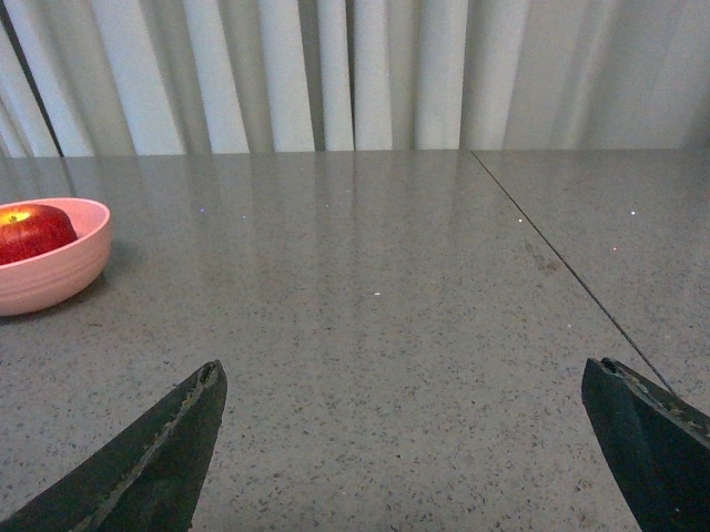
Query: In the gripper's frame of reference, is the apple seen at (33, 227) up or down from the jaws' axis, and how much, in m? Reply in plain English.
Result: The up/down offset of the apple seen at (33, 227) from the tool axis, in the gripper frame, is 0.068 m down.
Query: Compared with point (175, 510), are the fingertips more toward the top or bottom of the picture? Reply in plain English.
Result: The fingertips are closer to the top edge than point (175, 510).
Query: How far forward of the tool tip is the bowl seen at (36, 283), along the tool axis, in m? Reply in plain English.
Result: Projected onto the approach axis, the distance from the fingertips to the bowl seen at (36, 283) comes to 0.185 m.
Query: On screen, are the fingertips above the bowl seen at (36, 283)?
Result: No.
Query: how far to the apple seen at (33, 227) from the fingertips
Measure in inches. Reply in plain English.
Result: The gap from the gripper tips to the apple seen at (33, 227) is around 13.7 in.
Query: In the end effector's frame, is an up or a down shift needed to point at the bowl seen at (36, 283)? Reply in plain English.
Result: In the end effector's frame, the vertical direction toward the bowl seen at (36, 283) is down.
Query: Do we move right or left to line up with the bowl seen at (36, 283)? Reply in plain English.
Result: In the photo, the bowl seen at (36, 283) is found to the left of the gripper.
